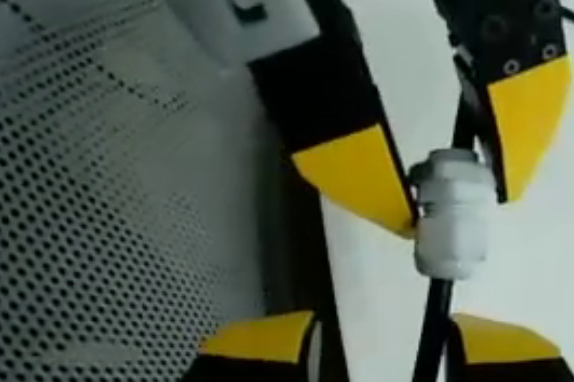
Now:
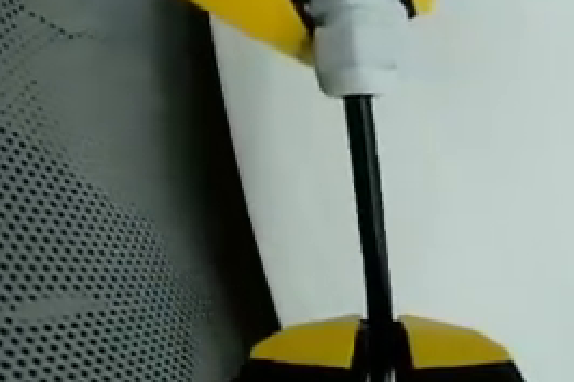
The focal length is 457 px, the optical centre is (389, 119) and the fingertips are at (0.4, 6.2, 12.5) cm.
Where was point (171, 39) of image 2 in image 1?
[246, 115]
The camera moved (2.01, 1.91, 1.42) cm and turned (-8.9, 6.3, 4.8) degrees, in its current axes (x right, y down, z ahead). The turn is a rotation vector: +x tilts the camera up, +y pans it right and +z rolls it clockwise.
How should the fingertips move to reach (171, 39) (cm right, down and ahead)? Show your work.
Same point in image 1: (246, 115)
Lens distortion: too large to triangulate
Estimated depth ≈ 19.6 cm
Right of the camera ≈ -10.3 cm
Down from the camera ≈ -3.8 cm
Offset = (right, down, depth) − fingertips = (-10.3, -3.8, 19.6) − (0.4, 6.2, 12.5) = (-10.7, -10.0, 7.1) cm
Would the fingertips close on that exact spot? no
